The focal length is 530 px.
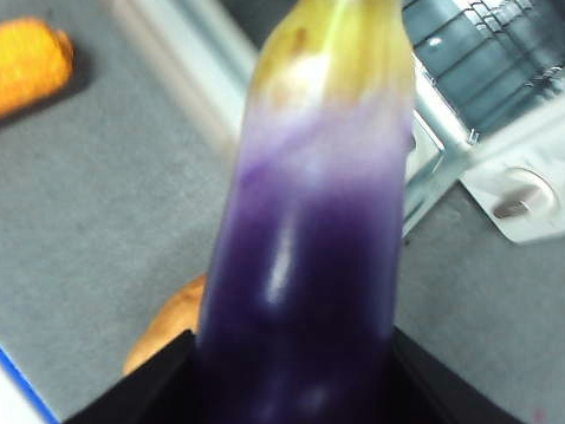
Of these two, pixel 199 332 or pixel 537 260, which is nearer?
pixel 199 332

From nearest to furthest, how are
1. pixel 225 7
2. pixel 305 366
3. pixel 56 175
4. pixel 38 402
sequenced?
pixel 305 366, pixel 38 402, pixel 56 175, pixel 225 7

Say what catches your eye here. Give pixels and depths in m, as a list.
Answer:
- table [77, 207]: 0.351 m
- eggplant [307, 232]: 0.090 m
- oven [562, 174]: 0.303 m

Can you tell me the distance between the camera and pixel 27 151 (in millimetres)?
351

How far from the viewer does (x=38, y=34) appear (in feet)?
1.097

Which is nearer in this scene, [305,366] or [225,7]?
[305,366]

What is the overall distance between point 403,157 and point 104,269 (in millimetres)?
287

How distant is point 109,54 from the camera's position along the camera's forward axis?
37.8 centimetres

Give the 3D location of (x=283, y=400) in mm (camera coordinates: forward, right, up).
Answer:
(86, 0, -31)

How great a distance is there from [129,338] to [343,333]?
0.281 metres

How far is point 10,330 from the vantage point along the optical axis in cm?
32.8

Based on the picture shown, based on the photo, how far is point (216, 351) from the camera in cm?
9.3

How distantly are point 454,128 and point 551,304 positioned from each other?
16.7cm

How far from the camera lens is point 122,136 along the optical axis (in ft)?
1.206

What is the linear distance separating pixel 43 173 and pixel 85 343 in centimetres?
11.4

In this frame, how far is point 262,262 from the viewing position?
3.57 inches

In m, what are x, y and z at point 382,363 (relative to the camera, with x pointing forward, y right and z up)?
(0.096, 0.018, -0.027)

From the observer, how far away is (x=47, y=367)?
12.91 inches
